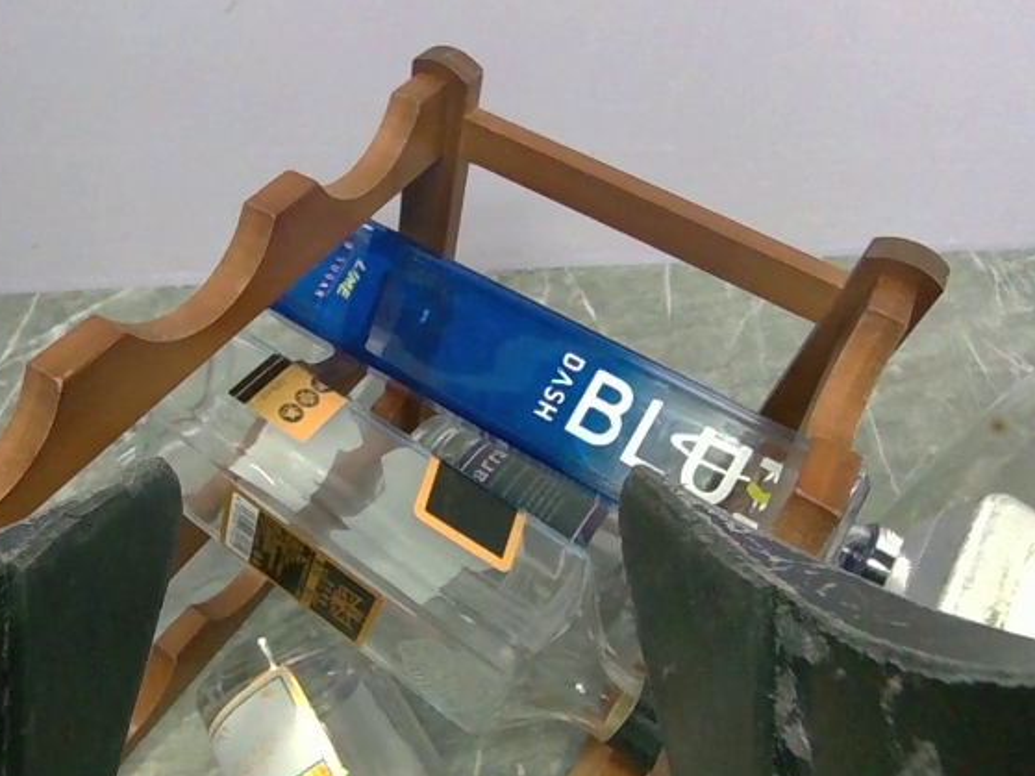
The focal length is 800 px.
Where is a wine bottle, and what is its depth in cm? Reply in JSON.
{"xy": [439, 575], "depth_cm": 28.1}
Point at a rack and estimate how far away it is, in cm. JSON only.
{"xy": [112, 365], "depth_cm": 24.4}
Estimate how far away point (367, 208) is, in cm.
33.6
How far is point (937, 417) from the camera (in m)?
0.61
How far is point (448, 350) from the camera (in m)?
0.35
